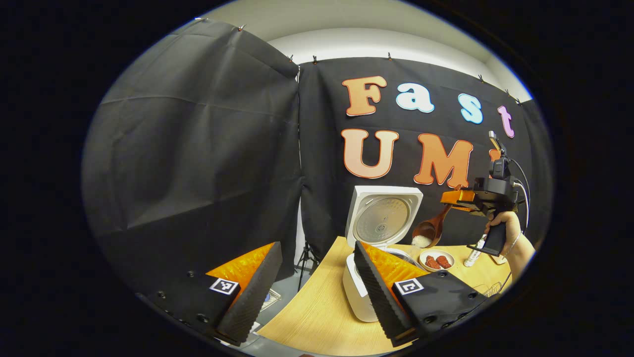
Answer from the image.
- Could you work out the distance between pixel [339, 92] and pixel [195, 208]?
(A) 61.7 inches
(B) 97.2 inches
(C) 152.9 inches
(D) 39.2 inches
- D
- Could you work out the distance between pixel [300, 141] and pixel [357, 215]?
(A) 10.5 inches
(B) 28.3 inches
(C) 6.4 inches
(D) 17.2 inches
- B
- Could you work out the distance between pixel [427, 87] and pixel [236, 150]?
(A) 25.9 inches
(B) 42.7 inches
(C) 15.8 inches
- B
